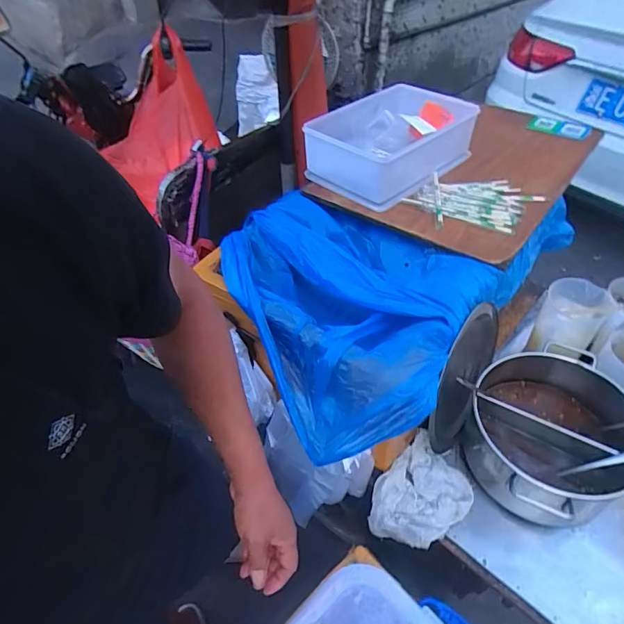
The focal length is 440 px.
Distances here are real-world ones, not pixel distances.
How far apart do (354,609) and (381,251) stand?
0.68 metres

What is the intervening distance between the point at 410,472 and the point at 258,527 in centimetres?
45.5

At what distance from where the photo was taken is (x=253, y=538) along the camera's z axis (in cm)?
53.4

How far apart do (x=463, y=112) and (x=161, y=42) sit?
1.24 m

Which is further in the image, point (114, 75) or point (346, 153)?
point (114, 75)

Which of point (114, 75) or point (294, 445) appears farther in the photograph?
point (114, 75)

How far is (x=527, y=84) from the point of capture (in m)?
2.27

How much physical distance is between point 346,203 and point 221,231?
340 mm

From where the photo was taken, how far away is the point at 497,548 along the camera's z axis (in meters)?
0.84

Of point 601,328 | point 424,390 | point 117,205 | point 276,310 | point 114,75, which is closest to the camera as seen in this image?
point 117,205

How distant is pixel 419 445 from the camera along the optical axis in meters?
0.91

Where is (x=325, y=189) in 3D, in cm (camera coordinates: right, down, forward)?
(3.5, -31.3, 112.5)

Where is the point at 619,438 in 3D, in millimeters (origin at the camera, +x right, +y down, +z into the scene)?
(622, 255, 892)

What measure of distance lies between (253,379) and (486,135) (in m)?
0.90

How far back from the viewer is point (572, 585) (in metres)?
0.78

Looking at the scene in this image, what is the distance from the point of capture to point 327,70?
1202mm

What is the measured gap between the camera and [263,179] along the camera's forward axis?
118.6cm

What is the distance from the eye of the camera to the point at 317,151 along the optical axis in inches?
43.58

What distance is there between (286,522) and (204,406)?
0.18m

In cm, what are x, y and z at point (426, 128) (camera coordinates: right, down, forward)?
(30.1, -48.3, 116.0)

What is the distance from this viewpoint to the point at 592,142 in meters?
1.31

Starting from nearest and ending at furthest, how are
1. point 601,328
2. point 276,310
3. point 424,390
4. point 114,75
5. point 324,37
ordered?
point 424,390 < point 276,310 < point 601,328 < point 324,37 < point 114,75

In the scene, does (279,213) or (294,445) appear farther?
(279,213)
